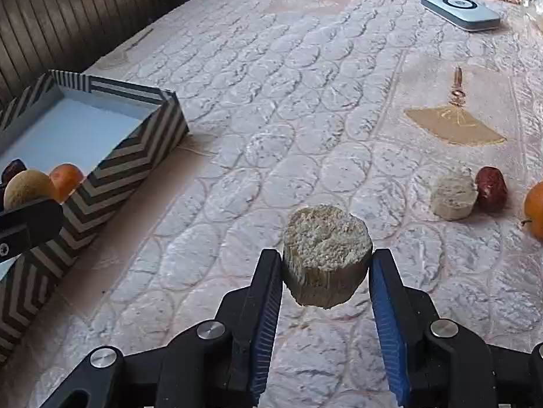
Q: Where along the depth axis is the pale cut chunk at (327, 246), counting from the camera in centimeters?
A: 11.3
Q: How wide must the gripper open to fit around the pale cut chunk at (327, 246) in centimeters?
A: 2.8
